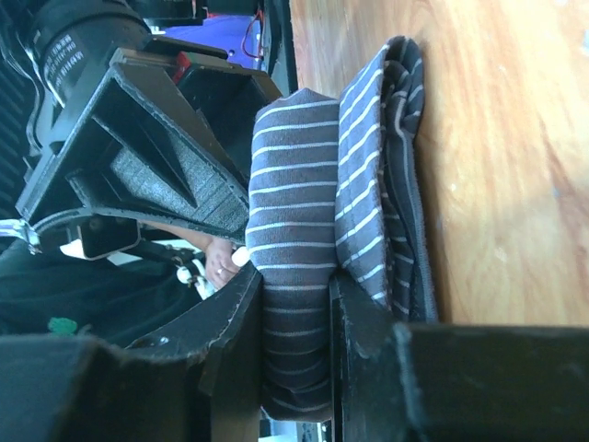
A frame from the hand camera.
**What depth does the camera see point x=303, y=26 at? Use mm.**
256 millimetres

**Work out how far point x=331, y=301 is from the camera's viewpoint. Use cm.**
10.4 centimetres

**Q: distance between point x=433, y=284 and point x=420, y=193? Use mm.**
24 millimetres

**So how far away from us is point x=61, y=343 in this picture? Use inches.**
1.4 inches

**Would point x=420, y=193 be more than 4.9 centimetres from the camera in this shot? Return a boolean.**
True

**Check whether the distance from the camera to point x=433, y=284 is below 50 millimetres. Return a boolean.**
False

